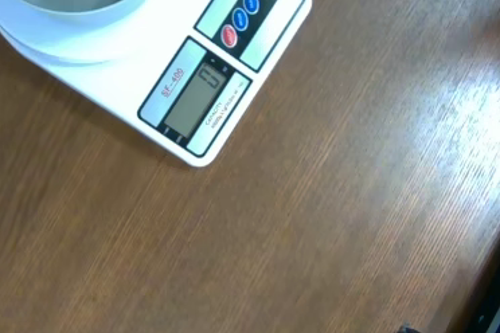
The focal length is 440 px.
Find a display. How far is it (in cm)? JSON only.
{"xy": [202, 91], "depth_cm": 30.7}
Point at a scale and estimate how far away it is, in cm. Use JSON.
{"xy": [171, 65], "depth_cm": 30.4}
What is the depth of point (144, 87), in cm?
30.2
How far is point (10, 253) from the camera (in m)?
0.318
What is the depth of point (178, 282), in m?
0.319
